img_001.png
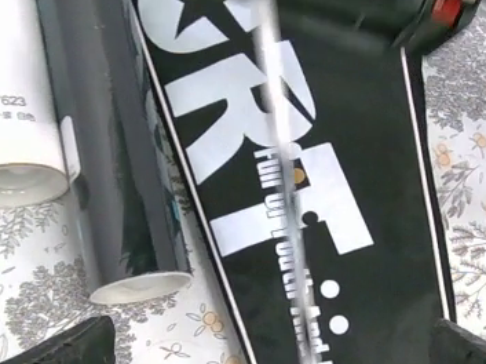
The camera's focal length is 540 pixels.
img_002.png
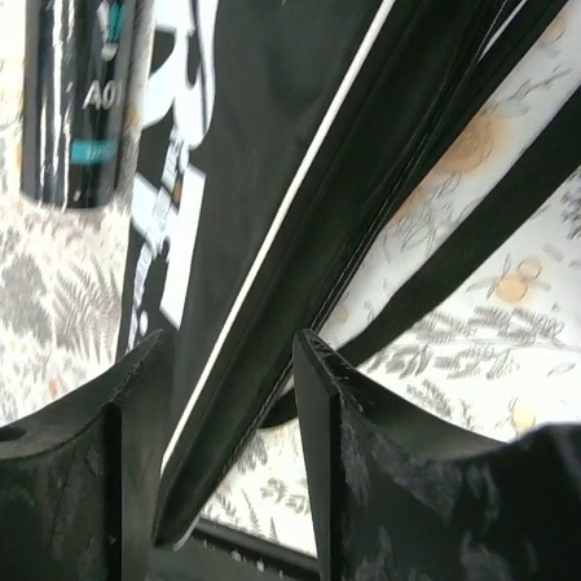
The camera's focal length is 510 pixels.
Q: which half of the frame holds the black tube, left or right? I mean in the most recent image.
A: Left
